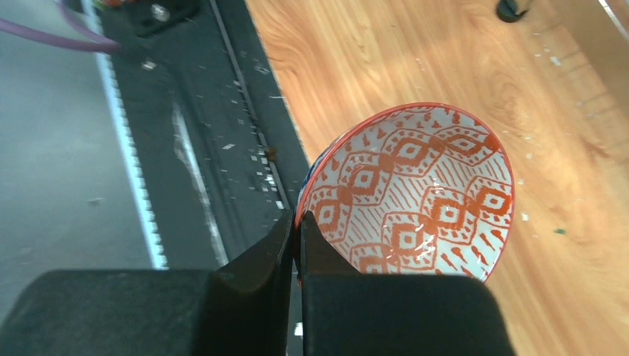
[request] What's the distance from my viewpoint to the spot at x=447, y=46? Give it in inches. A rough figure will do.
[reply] ~10 in
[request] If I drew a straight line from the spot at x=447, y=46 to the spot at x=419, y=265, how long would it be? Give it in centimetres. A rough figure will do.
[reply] ~19 cm
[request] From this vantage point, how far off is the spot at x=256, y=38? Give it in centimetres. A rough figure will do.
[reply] ~30 cm
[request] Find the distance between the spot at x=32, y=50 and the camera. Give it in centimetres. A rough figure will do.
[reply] ~34 cm
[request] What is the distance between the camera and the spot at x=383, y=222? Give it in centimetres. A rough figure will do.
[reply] ~19 cm
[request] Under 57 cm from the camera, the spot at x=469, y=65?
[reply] Yes
